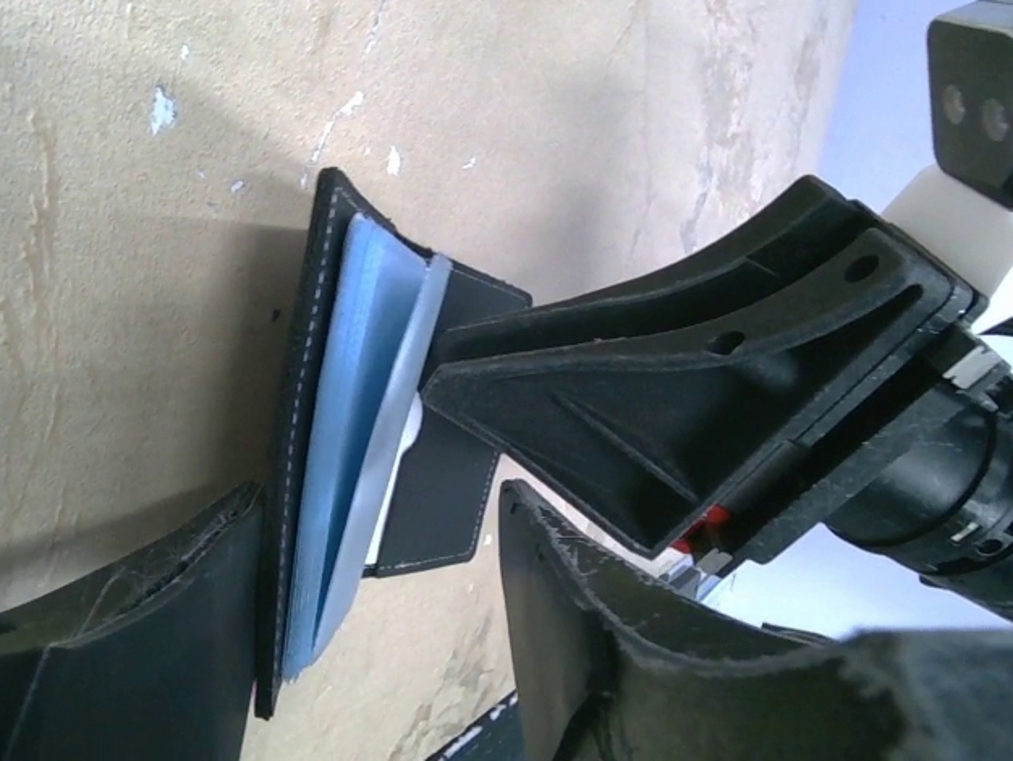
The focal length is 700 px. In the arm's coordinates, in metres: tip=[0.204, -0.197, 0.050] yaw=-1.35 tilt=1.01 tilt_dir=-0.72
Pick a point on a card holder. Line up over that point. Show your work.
Card holder: at (444, 481)
Where the gripper would land: (370, 490)
Offset right in the picture ≈ 0.074 m
Offset up in the picture ≈ -0.036 m
Picture right, in the arm's axes = (cos(yaw), sin(yaw)) = (cos(-1.35), sin(-1.35)) = (0.219, -0.976)
Picture up, in the arm's axes = (-sin(yaw), cos(yaw)) = (0.976, 0.219)
Move = offset right · picture right + offset up · picture up = 0.074 · (0.219, -0.976) + (-0.036) · (0.976, 0.219) = (-0.019, -0.080) m
New position = tip + move = (0.204, -0.197) + (-0.019, -0.080) = (0.185, -0.277) m
Length of the move = √((-0.019)² + (-0.080)²) = 0.082 m
Lined up before the move (within 0.02 m)? 0.082 ≥ 0.02, so no
